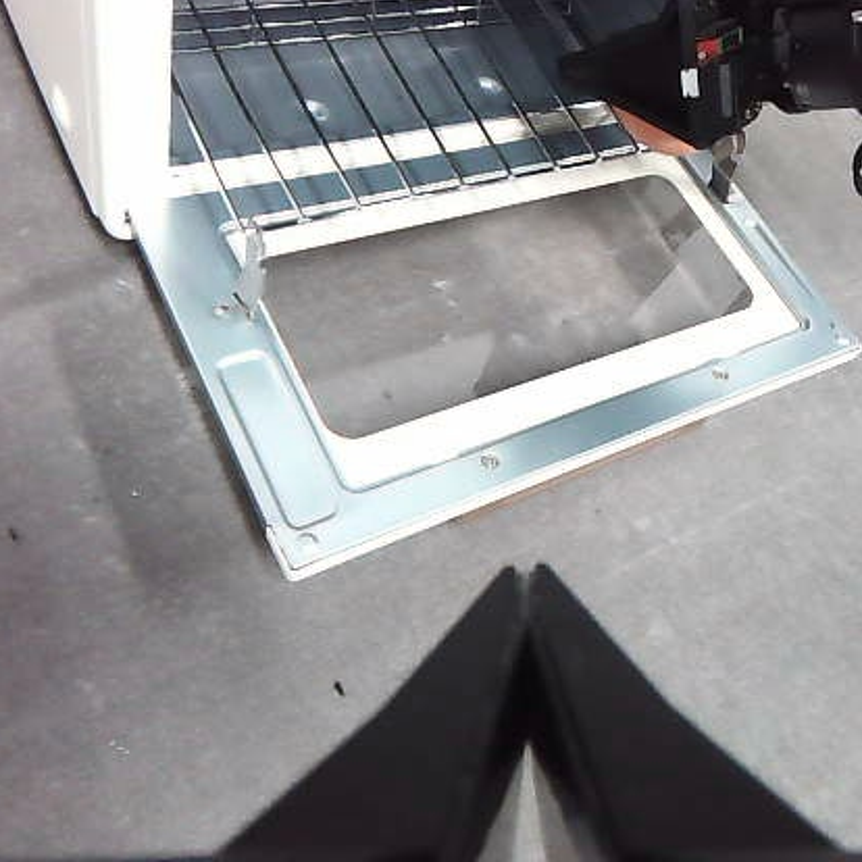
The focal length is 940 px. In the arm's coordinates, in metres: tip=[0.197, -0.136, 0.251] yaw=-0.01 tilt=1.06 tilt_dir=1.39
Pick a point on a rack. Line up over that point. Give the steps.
Rack: pixel (367, 61)
Spot straight below the gripper: below the picture
Offset right in the picture ≈ -0.033 m
Offset up in the picture ≈ 0.360 m
Picture right, in the arm's axes = (cos(yaw), sin(yaw)) = (cos(-0.01), sin(-0.01)) = (1.000, -0.010)
Picture up, in the arm's axes = (-sin(yaw), cos(yaw)) = (0.010, 1.000)
Move = offset right × picture right + offset up × picture up = -0.033 × (1.000, -0.010) + 0.360 × (0.010, 1.000) = (-0.029, 0.360) m
Goal = tip + move = (0.197, -0.136) + (-0.029, 0.360) = (0.168, 0.224) m
Distance to move = √((-0.029)² + 0.360²) = 0.361 m
Lined up to begin with (within 0.02 m)? 0.361 ≥ 0.02, so no
